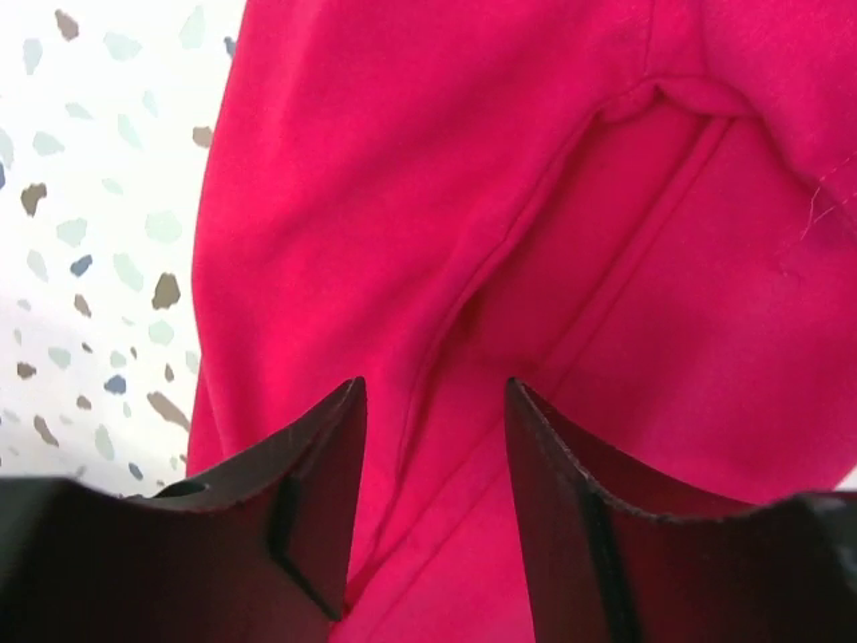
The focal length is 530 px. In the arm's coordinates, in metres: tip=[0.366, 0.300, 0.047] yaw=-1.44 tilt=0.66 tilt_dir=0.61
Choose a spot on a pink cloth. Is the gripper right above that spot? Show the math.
Pink cloth: pixel (587, 200)
Going straight down, the gripper lands at: (463, 360)
Gap right in the picture ≈ 0.036 m
Gap up in the picture ≈ 0.053 m
Picture right, in the arm's axes = (cos(yaw), sin(yaw)) = (cos(-1.44), sin(-1.44)) = (0.130, -0.991)
Picture up, in the arm's axes = (-sin(yaw), cos(yaw)) = (0.991, 0.130)
Move = gap right × picture right + gap up × picture up = 0.036 × (0.130, -0.991) + 0.053 × (0.991, 0.130) = (0.057, -0.029) m
New position = tip + move = (0.366, 0.300) + (0.057, -0.029) = (0.423, 0.271) m
Distance to move = √(0.057² + (-0.029)²) = 0.064 m
Lined up (within 0.02 m)? 0.064 ≥ 0.02, so no
